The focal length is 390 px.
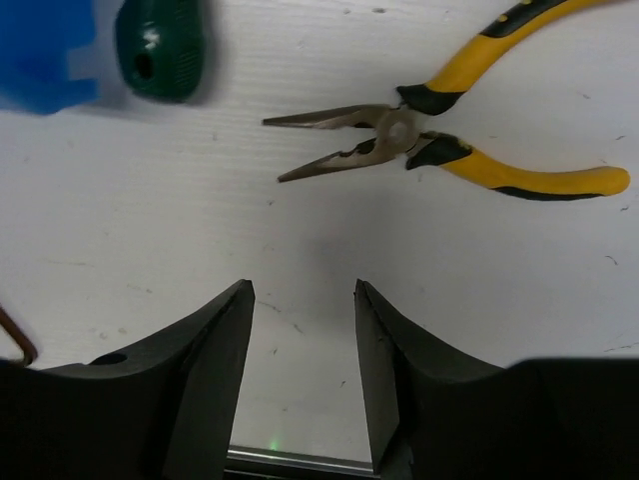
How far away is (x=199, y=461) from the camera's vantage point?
85 mm

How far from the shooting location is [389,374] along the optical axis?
0.079 m

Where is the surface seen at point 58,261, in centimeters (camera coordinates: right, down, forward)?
(-15.5, 0.9, 22.9)

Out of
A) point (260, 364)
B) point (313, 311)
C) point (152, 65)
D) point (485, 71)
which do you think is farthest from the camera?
point (260, 364)

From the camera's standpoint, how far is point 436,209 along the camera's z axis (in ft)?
0.642

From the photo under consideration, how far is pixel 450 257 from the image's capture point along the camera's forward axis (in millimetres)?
208

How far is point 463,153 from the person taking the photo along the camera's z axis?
17.1cm

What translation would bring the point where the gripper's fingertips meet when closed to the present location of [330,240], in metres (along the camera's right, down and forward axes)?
(0.012, -0.019, 0.059)

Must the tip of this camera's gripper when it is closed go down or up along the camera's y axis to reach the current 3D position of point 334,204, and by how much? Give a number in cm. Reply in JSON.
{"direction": "up", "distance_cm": 3.8}

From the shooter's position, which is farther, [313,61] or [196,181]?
[196,181]

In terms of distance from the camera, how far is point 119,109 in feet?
0.599

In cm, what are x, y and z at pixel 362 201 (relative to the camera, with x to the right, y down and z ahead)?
(2.2, -2.2, 19.6)

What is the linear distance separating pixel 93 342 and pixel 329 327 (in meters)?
0.161

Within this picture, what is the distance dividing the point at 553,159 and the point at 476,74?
0.059 meters

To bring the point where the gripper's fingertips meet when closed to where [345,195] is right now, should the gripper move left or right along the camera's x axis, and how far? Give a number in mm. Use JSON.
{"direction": "right", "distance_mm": 19}

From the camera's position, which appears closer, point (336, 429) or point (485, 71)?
point (485, 71)

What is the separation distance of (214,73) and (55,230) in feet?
0.432

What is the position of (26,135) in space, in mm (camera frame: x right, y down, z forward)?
(-146, -55, 192)

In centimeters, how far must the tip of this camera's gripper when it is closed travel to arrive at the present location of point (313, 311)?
8.7

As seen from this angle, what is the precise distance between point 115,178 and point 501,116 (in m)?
0.190

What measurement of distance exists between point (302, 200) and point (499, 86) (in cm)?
10.2

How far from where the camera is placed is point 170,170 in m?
0.196

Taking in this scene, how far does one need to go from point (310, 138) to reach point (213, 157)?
49mm

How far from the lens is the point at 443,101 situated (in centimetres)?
15.9

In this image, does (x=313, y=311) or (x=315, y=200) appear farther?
(x=313, y=311)

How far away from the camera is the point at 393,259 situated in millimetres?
212

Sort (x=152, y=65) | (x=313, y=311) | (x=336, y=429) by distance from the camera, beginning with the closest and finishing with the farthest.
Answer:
(x=152, y=65) → (x=313, y=311) → (x=336, y=429)
